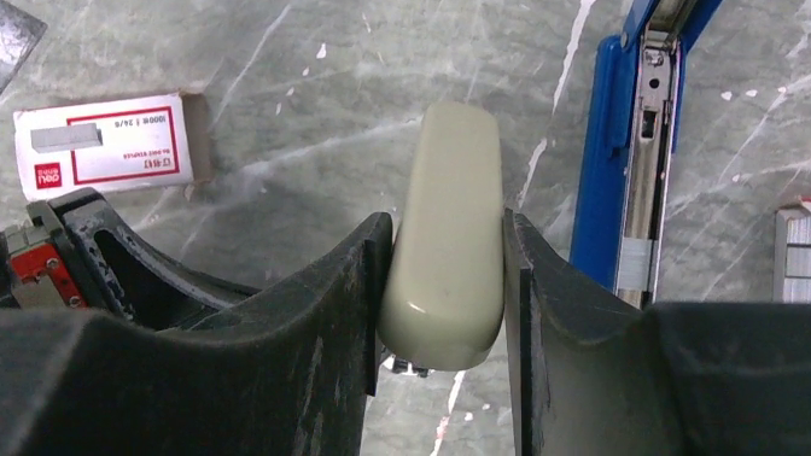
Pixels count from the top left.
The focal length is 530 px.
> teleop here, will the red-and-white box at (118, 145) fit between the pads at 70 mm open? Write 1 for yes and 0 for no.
1
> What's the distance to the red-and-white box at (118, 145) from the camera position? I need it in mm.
Estimated at 207 mm.
